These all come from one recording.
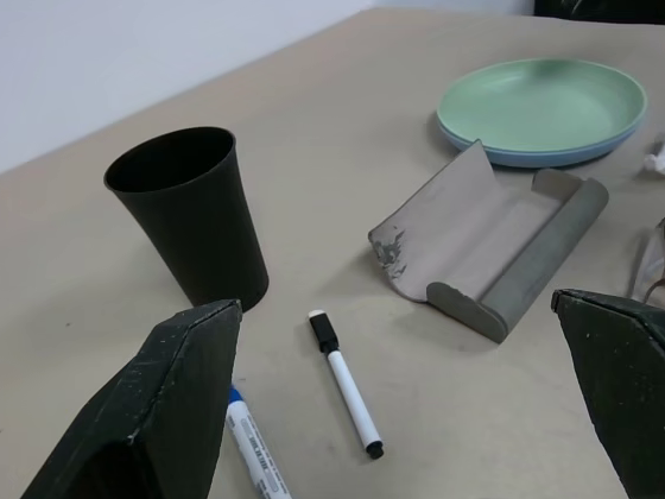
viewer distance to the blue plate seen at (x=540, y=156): 388mm
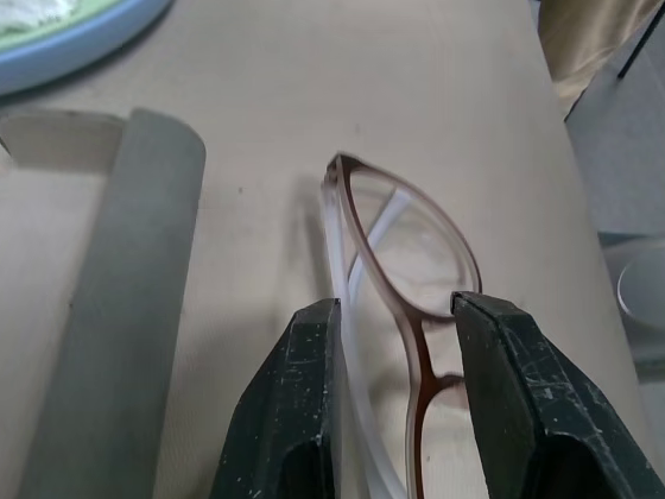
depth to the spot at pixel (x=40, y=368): 115mm
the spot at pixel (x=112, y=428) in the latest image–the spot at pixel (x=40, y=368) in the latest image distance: 27mm
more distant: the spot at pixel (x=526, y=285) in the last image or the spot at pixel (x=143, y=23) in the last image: the spot at pixel (x=143, y=23) in the last image
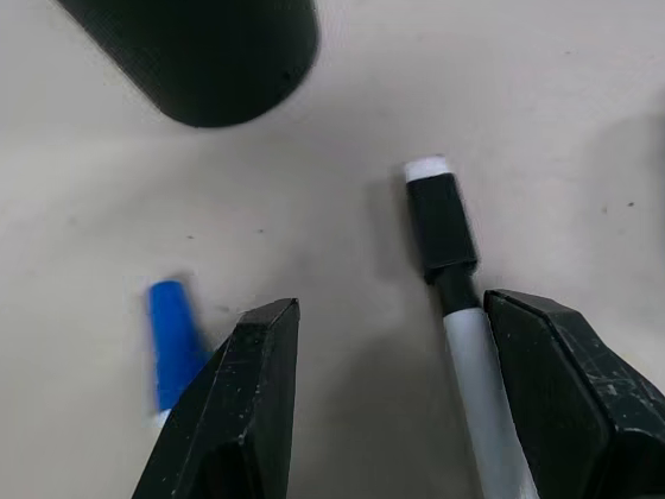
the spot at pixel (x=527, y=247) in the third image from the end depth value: 307mm
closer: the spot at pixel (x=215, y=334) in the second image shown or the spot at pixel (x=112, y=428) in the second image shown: the spot at pixel (x=112, y=428) in the second image shown
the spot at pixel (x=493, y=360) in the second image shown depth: 76mm
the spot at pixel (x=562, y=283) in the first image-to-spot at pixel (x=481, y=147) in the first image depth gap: 73mm
